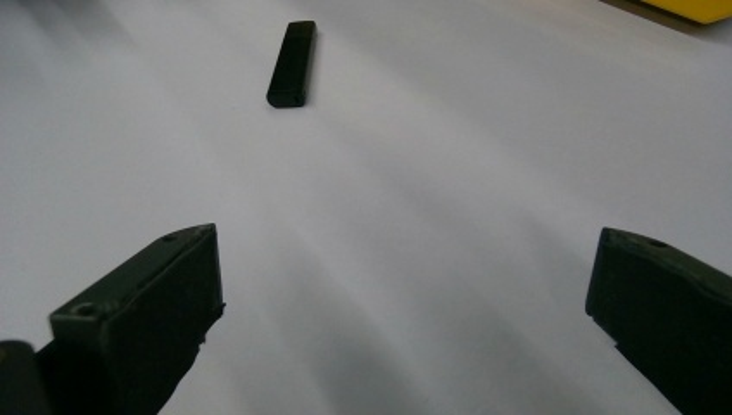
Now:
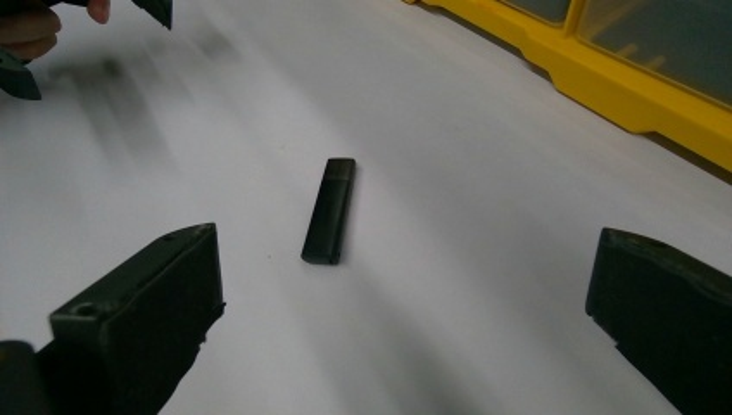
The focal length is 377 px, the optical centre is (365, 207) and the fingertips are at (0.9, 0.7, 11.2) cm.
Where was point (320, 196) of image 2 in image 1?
[282, 51]
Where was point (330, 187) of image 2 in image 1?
[292, 42]
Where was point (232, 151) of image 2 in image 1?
[190, 29]
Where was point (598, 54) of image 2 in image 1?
out of view
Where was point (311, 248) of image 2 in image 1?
[277, 86]
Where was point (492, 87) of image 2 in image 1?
out of view
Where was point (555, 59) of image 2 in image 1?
out of view
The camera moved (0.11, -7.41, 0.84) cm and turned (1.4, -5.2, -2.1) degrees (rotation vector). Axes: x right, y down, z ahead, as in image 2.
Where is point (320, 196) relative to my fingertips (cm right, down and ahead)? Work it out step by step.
In image 1: (282, 51)
Lens distortion: small
Corrected for the turn = (282, 51) rotated by (-1.4, 5.2, 2.1) degrees = (323, 62)
Parallax in y = 62 - 196 = -134 px
Pixels from centre = 62 - 207 = -145 px
Depth = (focal length * move down - pixels from centre * move ahead) / parallax = (377 * (-7.41) - (-145) * 0.84) / (-134) = (-2793.57 - (-121.8)) / (-134) = -2671.77 / (-134) = 19.9 cm
Right of the camera = (x - centre x) * depth / focal length = (320 - 365) * 19.9 / 377 = -2.4 cm
Down from the camera = (y - centre y) * depth / focal length = (196 - 207) * 19.9 / 377 = -0.6 cm
From the fingertips = (right, down, depth) - fingertips = (-2.4, -0.6, 19.9) - (0.9, 0.7, 11.2) = (-3.3, -1.3, 8.7) cm
Would the fingertips close on that exact spot? no
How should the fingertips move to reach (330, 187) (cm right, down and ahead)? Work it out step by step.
In image 1: (292, 42)
Lens distortion: small
Corrected for the turn = (292, 42) rotated by (-1.4, 5.2, 2.1) degrees = (333, 53)
Parallax in y = 53 - 187 = -134 px
Pixels from centre = 53 - 207 = -154 px
Depth = (focal length * move down - pixels from centre * move ahead) / parallax = (377 * (-7.41) - (-154) * 0.84) / (-134) = (-2793.57 - (-129.36)) / (-134) = -2664.21 / (-134) = 19.9 cm
Right of the camera = (x - centre x) * depth / focal length = (330 - 365) * 19.9 / 377 = -1.8 cm
Down from the camera = (y - centre y) * depth / focal length = (187 - 207) * 19.9 / 377 = -1.1 cm
From the fingertips = (right, down, depth) - fingertips = (-1.8, -1.1, 19.9) - (0.9, 0.7, 11.2) = (-2.7, -1.8, 8.7) cm
Would the fingertips close on that exact spot? no
